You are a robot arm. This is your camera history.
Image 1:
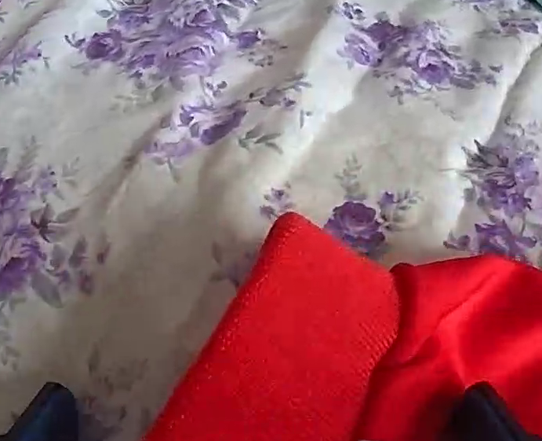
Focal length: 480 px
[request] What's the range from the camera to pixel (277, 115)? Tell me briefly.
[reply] Estimated at 0.149 metres.
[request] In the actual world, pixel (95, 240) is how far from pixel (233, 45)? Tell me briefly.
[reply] 0.089 metres or so.
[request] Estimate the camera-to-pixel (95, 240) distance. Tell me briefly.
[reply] 0.121 metres.
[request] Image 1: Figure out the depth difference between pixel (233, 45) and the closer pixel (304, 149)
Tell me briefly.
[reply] Pixel (233, 45) is farther by 0.026 metres.
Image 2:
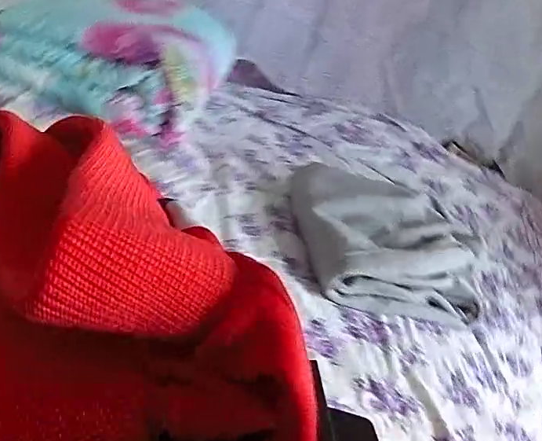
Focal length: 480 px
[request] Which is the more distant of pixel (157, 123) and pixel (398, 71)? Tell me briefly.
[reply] Looks like pixel (398, 71).
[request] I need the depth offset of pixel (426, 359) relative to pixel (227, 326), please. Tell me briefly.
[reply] Pixel (426, 359) is 0.358 metres farther back.
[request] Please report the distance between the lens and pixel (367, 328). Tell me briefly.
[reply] It's roughly 0.455 metres from the lens.
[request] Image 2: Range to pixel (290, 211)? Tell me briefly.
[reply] About 0.600 metres from the camera.
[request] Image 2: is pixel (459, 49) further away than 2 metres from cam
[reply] no
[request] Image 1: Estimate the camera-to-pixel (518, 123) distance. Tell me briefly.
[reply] 0.159 metres.
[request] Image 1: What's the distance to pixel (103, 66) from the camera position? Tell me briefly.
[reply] About 0.159 metres from the camera.
